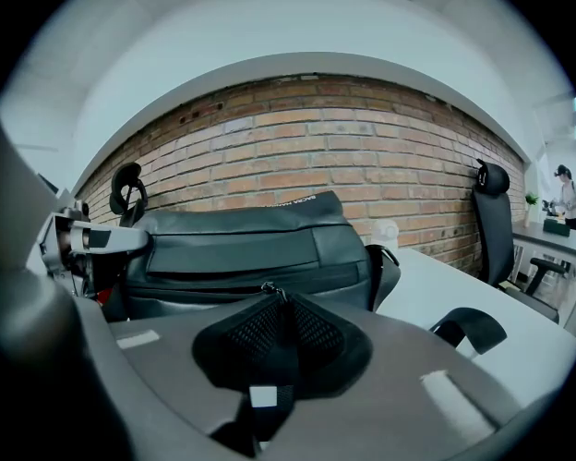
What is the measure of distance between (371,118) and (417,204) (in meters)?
0.37

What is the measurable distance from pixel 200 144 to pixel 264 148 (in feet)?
0.88

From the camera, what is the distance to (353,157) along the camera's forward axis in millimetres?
409

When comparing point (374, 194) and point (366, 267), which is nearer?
point (366, 267)

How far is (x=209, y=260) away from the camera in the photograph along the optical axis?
12.4 cm

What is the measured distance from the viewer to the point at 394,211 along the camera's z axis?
426 millimetres

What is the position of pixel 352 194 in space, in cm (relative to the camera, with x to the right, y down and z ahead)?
(21.4, -12.0, 43.1)

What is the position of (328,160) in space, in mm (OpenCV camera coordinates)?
(132, -232, 419)

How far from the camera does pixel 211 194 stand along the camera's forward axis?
468 mm

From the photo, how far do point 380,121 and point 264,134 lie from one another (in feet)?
1.42

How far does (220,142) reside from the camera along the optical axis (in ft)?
1.43

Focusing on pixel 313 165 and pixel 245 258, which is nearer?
pixel 245 258

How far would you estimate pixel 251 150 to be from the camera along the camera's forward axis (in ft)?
1.42

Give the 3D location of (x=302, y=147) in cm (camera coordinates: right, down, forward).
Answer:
(4.7, -27.6, 41.8)

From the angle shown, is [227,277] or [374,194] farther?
[374,194]

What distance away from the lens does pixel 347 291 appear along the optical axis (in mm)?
114

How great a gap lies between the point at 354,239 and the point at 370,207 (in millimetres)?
383

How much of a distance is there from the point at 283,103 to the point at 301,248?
1.772 feet

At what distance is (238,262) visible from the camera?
123mm

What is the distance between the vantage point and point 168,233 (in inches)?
5.45

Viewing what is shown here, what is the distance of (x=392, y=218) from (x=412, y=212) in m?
0.10
